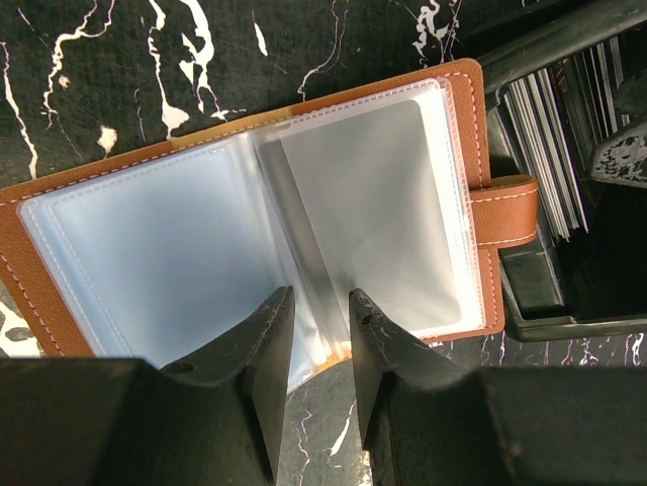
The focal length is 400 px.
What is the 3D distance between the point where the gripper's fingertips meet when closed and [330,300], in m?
0.008

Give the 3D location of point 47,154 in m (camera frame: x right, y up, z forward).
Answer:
(-0.082, 0.027, 0.114)

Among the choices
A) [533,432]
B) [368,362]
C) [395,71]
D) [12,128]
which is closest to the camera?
[533,432]

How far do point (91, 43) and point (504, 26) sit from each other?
16.0 cm

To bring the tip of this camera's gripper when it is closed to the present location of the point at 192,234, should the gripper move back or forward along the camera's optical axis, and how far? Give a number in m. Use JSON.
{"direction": "back", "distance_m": 0.021}

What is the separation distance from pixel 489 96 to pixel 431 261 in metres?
0.059

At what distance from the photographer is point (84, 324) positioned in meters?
0.119

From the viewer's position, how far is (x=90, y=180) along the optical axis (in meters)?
0.112

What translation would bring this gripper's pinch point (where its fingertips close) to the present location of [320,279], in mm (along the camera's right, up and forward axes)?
(0, 6, 4)

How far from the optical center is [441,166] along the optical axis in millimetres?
128

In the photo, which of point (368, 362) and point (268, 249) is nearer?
point (368, 362)

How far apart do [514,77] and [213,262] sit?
0.118 m

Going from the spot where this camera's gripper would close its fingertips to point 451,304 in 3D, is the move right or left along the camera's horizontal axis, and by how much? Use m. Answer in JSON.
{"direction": "right", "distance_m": 0.049}

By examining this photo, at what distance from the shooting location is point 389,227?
0.454 ft

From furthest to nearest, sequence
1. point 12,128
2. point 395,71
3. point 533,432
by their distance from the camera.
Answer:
point 395,71
point 12,128
point 533,432

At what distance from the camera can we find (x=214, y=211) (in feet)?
0.428

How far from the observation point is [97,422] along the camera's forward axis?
0.031m

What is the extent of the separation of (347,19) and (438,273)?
0.324 ft

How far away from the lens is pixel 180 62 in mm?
124

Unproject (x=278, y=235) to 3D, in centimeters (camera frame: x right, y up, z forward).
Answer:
(-1.7, 0.4, 14.5)

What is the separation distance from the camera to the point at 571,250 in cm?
16.3

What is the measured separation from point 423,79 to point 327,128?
3.3 cm

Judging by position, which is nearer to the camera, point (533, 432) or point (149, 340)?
point (533, 432)

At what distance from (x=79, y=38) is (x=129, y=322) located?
0.085m

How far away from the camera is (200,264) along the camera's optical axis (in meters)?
0.132

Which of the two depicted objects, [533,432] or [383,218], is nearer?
[533,432]

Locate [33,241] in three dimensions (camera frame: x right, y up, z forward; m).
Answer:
(-0.083, 0.001, 0.111)
